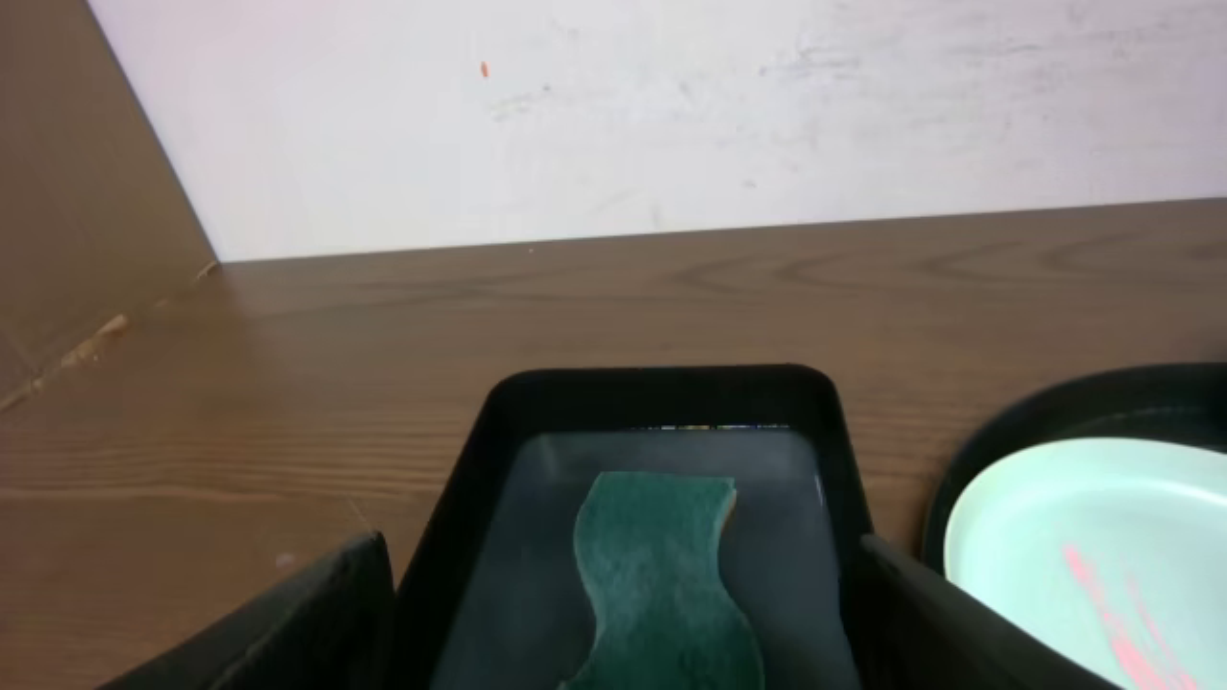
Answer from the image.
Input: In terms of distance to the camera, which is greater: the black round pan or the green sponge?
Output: The black round pan
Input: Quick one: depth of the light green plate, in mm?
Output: About 258 mm
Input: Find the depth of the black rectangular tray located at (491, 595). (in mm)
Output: About 284 mm
